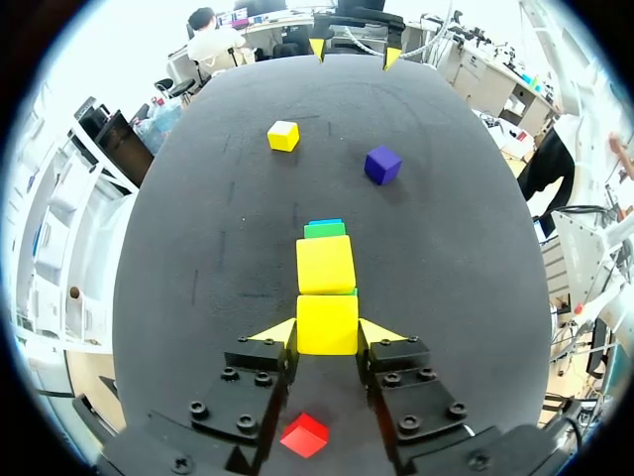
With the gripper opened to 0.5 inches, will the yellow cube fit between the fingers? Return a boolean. False
